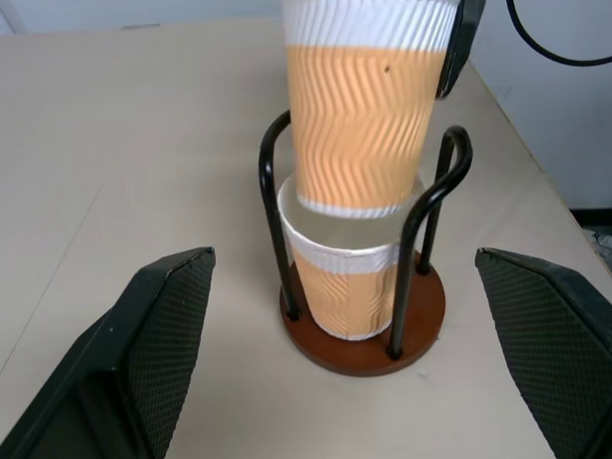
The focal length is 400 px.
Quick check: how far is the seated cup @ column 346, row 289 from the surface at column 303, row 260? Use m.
About 0.026 metres, straight-line.
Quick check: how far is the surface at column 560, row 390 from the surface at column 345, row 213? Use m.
About 0.106 metres, straight-line.
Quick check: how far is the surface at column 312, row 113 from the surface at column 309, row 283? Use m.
About 0.094 metres, straight-line.
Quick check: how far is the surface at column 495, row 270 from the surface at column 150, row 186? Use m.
About 0.319 metres, straight-line.
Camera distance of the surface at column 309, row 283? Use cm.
The surface at column 309, row 283 sits about 20.7 centimetres away.
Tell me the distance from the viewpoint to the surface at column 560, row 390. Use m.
Estimated at 0.071 metres.
